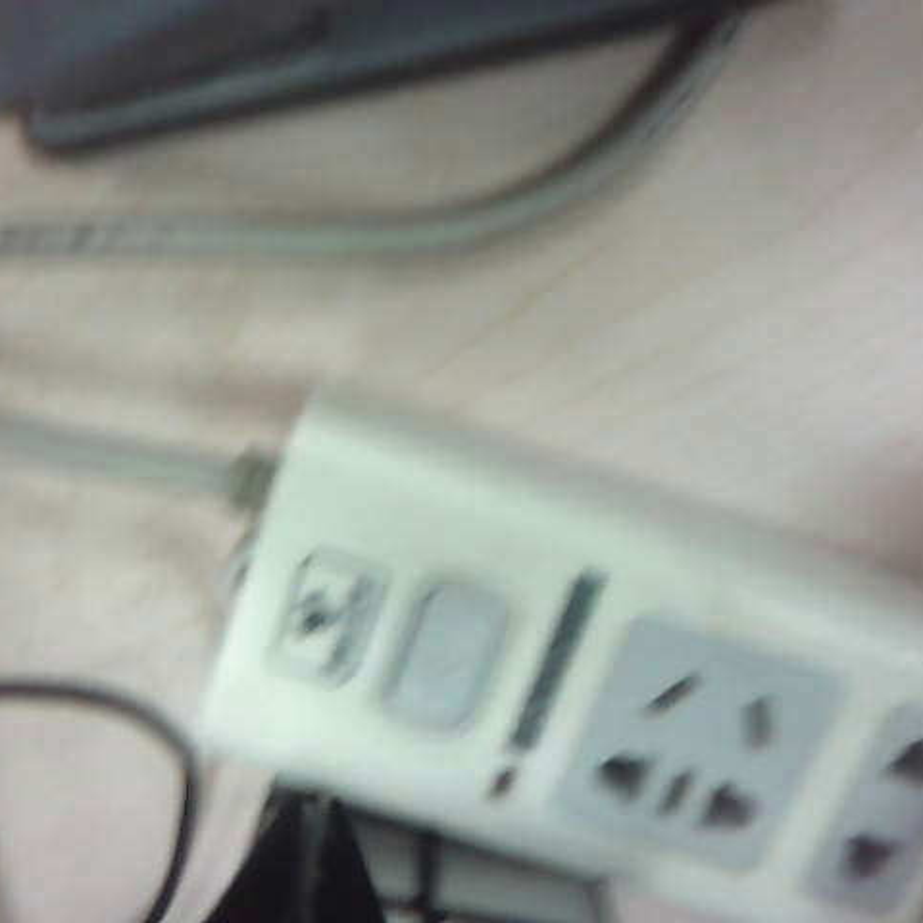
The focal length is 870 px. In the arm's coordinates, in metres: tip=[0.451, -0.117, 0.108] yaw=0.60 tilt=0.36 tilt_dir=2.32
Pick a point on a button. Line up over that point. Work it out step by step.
Button: at (445, 656)
Going straight down, the gripper lands at: (350, 686)
Offset right in the image ≈ 0.014 m
Offset up in the image ≈ 0.004 m
Image right, in the arm's axes = (cos(yaw), sin(yaw)) = (cos(0.60), sin(0.60)) = (0.825, 0.565)
Image up, in the arm's axes = (-sin(yaw), cos(yaw)) = (-0.565, 0.825)
Move = offset right * image right + offset up * image up = 0.014 * (0.825, 0.565) + 0.004 * (-0.565, 0.825) = (0.009, 0.011) m
Target = tip + move = (0.451, -0.117) + (0.009, 0.011) = (0.460, -0.106) m
Length of the move = sqrt(0.009^2 + 0.011^2) = 0.014 m
Lined up before the move (within 0.02 m)? 0.014 < 0.02, so yes
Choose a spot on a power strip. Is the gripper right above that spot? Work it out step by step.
Power strip: at (575, 695)
Going straight down, the gripper lands at: (350, 686)
Offset right in the image ≈ 0.033 m
Offset up in the image ≈ -0.001 m
Image right, in the arm's axes = (cos(yaw), sin(yaw)) = (cos(0.60), sin(0.60)) = (0.825, 0.565)
Image up, in the arm's axes = (-sin(yaw), cos(yaw)) = (-0.565, 0.825)
Move = offset right * image right + offset up * image up = 0.033 * (0.825, 0.565) + (-0.001) * (-0.565, 0.825) = (0.028, 0.018) m
Target = tip + move = (0.451, -0.117) + (0.028, 0.018) = (0.479, -0.099) m
Length of the move = sqrt(0.028^2 + 0.018^2) = 0.033 m
Lined up (within 0.02 m)? 0.033 >= 0.02, so no
